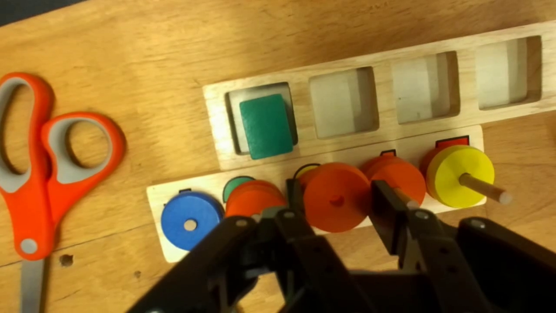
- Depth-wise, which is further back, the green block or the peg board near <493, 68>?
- the peg board
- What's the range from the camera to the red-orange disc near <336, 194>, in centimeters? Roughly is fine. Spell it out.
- sixteen centimetres
